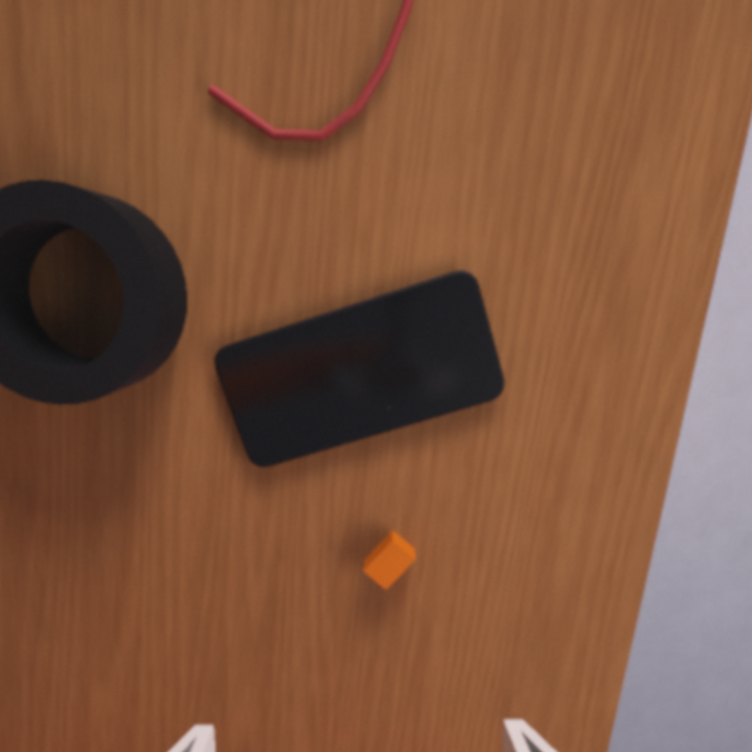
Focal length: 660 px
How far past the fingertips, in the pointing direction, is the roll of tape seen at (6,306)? approximately 24.2 centimetres
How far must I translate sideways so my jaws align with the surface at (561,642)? 13.3 centimetres to the right
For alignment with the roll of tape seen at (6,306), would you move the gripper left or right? left
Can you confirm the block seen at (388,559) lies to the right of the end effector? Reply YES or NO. YES
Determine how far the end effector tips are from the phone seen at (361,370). approximately 25.2 centimetres
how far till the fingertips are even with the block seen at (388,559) approximately 23.7 centimetres
